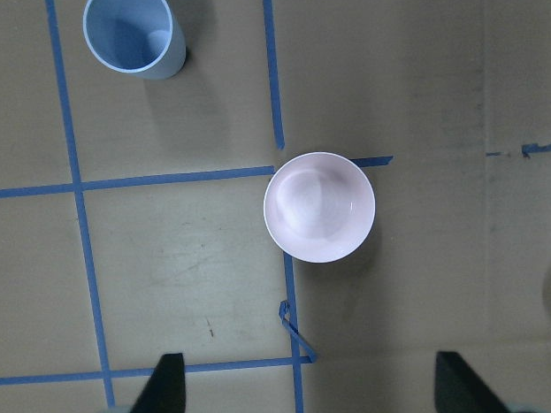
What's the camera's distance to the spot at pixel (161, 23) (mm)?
442

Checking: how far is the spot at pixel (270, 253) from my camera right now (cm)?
48.8

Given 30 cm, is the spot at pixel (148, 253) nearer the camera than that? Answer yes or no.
no

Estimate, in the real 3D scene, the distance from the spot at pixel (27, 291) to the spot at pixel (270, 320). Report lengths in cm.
29.6

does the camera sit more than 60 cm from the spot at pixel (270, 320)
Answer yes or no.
no

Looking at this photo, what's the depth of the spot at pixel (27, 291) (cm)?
49.9

